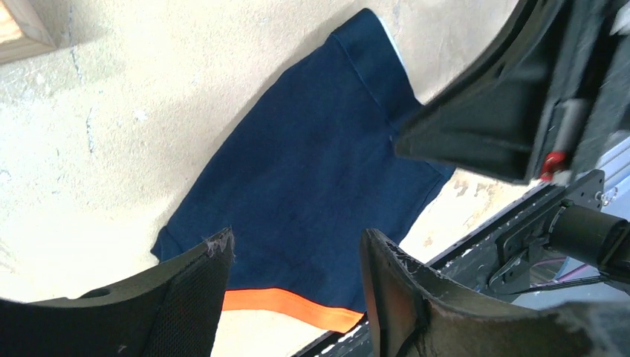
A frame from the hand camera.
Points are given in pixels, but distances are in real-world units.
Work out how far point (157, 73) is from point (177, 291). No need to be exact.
about 0.14 metres
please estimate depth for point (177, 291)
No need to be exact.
about 0.09 metres
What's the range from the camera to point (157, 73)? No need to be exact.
about 0.18 metres
